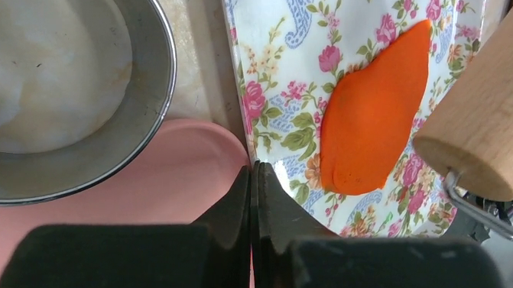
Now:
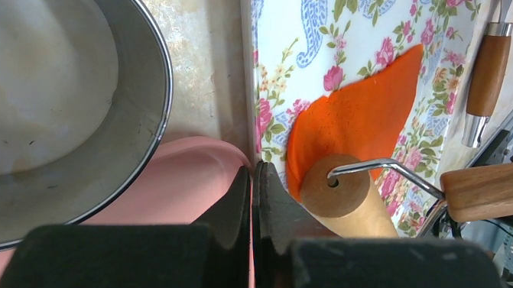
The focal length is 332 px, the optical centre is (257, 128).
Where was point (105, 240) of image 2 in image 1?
on the gripper
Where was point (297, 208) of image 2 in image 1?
on the gripper
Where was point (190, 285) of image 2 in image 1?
on the gripper
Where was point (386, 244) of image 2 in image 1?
on the gripper
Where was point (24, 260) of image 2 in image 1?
on the gripper
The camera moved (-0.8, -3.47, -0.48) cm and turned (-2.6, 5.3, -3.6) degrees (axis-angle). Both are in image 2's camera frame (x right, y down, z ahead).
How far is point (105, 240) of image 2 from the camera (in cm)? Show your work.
Same point in image 1: it moves with the camera, so can't triangulate
Depth by eye ≈ 3.4 cm
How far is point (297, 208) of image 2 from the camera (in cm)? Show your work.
Same point in image 1: it moves with the camera, so can't triangulate
Depth by eye ≈ 9.6 cm
